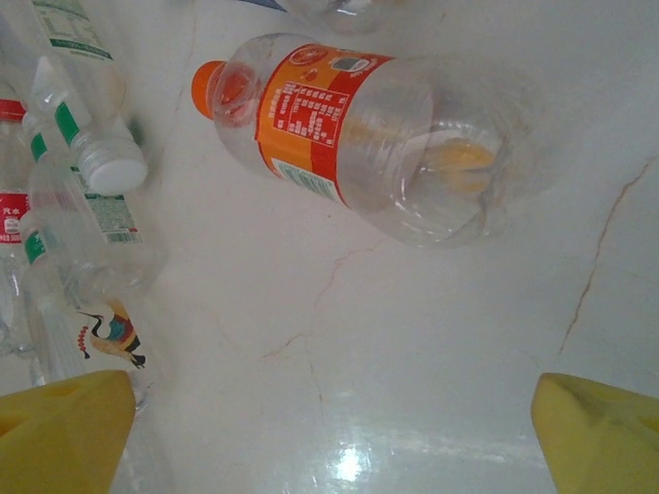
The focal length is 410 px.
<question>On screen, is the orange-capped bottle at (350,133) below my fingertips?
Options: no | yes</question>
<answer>no</answer>
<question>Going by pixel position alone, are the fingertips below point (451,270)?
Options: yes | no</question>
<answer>yes</answer>
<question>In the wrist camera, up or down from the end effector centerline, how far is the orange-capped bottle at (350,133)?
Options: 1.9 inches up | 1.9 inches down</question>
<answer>1.9 inches up</answer>
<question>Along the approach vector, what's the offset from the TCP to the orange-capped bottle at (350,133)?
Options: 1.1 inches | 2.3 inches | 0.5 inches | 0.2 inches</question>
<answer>2.3 inches</answer>
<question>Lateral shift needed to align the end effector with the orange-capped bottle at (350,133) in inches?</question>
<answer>0.2 inches right.</answer>
